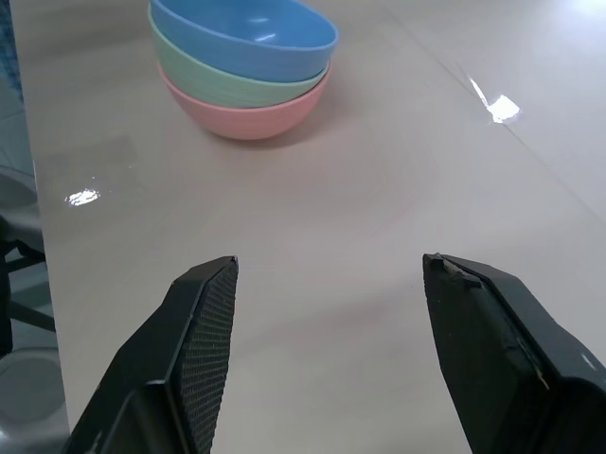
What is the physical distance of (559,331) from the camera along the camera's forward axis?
62 mm

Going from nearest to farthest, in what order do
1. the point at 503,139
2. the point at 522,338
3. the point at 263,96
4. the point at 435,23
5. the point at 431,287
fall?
the point at 522,338, the point at 431,287, the point at 263,96, the point at 503,139, the point at 435,23

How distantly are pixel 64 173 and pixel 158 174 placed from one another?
0.073m

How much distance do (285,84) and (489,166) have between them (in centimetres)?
19.8

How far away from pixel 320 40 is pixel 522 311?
0.909 ft

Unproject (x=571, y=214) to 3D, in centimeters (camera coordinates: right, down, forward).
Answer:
(23.0, -0.9, 30.7)

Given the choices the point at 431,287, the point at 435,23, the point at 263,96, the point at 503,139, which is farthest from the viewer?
the point at 435,23

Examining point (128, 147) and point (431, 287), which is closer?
point (431, 287)

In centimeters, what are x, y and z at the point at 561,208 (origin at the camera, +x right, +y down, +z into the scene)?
(22.2, -1.4, 30.9)

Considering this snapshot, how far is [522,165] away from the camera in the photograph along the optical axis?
0.331 meters

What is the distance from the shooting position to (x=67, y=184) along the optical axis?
284 mm

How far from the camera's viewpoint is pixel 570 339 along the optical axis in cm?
6.1

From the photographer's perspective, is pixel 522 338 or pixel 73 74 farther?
pixel 73 74

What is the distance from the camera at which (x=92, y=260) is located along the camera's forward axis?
0.826 feet

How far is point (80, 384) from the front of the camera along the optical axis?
0.689 ft

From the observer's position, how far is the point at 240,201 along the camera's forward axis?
0.283 m

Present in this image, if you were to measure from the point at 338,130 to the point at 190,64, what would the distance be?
141 mm

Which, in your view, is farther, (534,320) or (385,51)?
(385,51)

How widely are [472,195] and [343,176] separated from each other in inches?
4.31

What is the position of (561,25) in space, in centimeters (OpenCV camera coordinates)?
(33.9, -25.6, 46.8)

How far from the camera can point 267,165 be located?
0.302m

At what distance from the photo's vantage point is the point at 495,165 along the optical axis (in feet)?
1.075

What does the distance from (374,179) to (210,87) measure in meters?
0.144
